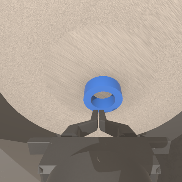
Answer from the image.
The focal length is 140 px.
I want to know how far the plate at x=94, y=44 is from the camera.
Approx. 14.7cm.

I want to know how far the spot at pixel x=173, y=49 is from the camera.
Approx. 14.1cm.

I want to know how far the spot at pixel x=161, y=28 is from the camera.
Approx. 12.7cm.

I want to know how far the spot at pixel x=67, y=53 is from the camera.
Approx. 15.6cm.

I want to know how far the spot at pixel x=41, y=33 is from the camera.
Approx. 13.7cm.

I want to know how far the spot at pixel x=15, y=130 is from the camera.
Approx. 27.8cm.

